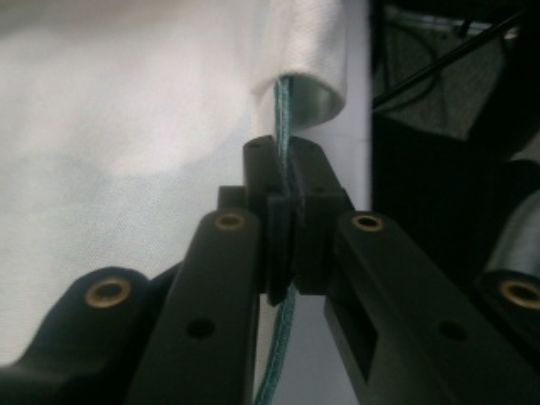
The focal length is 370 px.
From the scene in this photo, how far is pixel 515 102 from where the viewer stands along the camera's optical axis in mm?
375

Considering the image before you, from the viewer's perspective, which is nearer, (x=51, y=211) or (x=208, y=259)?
(x=208, y=259)

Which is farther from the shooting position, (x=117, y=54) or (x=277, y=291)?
(x=117, y=54)

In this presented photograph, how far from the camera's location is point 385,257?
0.071 metres

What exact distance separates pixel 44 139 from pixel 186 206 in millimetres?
86

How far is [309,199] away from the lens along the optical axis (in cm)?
8.8

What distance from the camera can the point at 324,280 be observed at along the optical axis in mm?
91

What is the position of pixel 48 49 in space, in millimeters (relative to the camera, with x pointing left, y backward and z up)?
(126, -200, 87)

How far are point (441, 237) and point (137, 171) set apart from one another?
24.1 cm

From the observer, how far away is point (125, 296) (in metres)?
0.060

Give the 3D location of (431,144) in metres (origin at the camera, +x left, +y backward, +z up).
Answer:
(-0.155, -0.359, 0.056)

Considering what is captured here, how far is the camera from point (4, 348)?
5.94 inches

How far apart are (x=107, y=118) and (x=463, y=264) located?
0.271 m

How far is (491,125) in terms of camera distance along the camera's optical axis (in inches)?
16.26

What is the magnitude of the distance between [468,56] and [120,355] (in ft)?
4.326

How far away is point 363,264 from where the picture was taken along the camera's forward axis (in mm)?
69

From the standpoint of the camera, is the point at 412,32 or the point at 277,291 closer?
the point at 277,291

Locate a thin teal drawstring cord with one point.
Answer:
(284, 118)
